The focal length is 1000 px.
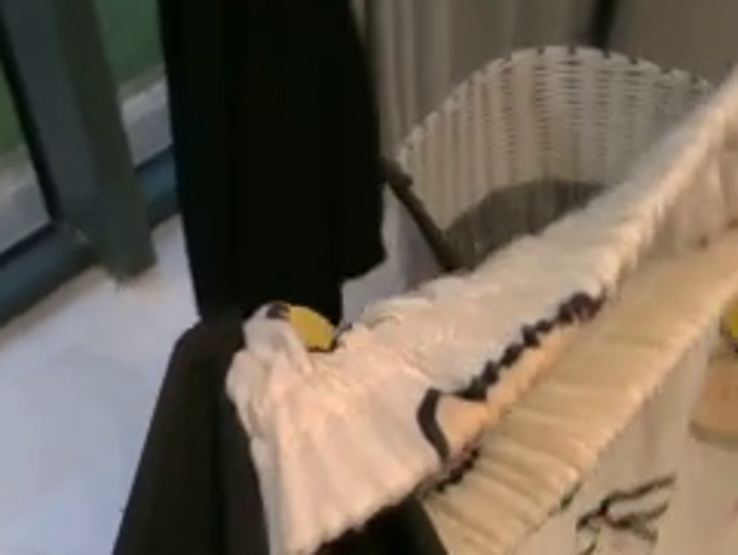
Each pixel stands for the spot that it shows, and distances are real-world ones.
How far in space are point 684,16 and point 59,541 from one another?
4.345ft

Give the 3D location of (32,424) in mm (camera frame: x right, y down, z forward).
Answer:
(-453, 197, 1289)

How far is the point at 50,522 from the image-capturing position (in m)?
1.167

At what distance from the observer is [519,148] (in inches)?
46.61

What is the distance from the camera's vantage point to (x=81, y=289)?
1496 millimetres

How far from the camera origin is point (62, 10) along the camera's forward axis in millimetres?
1304

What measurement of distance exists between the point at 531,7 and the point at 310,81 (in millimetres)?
1329

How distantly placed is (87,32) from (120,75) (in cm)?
18.2

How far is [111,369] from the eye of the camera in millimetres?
1370

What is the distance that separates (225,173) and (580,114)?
61.5 centimetres

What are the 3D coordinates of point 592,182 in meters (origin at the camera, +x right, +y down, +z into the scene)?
(0.235, -0.101, 1.177)

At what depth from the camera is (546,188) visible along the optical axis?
1.209 m

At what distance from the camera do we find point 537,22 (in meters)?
1.882

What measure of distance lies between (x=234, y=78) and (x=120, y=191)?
91.7cm

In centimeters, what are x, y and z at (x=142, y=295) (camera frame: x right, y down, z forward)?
(-34.4, 2.6, 149.3)

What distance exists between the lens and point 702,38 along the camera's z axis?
181.4 centimetres

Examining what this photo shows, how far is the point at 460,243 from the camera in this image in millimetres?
1165
